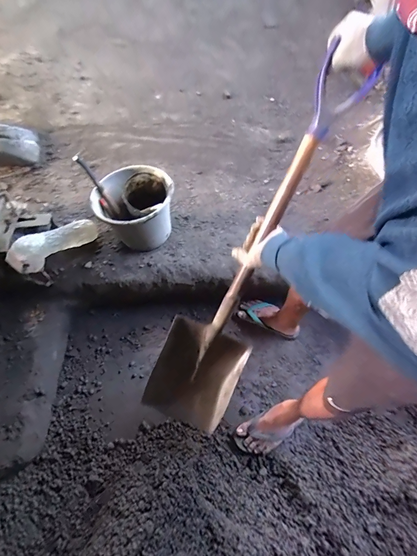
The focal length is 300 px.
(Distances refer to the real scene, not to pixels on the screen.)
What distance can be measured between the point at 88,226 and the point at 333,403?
36.23 inches

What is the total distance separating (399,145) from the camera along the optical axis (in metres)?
0.202

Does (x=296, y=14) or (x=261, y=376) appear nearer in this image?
(x=261, y=376)

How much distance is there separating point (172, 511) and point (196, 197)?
1027 millimetres

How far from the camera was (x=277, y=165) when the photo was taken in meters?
1.337

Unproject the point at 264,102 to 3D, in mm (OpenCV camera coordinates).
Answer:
(285, -890, 1529)

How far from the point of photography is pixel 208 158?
1.337 metres

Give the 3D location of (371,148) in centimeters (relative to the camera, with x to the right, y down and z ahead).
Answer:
(69.2, -54.9, 128.5)

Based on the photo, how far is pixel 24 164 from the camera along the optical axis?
1.283m

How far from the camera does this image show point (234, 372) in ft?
2.708

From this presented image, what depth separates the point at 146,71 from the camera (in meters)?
1.595

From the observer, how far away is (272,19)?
1.873 meters

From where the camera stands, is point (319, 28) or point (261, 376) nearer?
point (261, 376)

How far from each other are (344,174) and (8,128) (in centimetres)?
144.4

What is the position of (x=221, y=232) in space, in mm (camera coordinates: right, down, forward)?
(50, -169, 1133)

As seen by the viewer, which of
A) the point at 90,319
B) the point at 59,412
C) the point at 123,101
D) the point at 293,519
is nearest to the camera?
the point at 293,519

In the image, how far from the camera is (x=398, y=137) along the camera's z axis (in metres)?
0.202

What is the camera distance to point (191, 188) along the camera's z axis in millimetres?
1253

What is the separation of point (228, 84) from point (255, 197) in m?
0.723

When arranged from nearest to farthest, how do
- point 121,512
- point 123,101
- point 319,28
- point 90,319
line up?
point 121,512 → point 90,319 → point 123,101 → point 319,28

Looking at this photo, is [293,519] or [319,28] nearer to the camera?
[293,519]

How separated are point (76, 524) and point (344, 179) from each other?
4.886ft

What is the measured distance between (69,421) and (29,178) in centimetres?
98.3
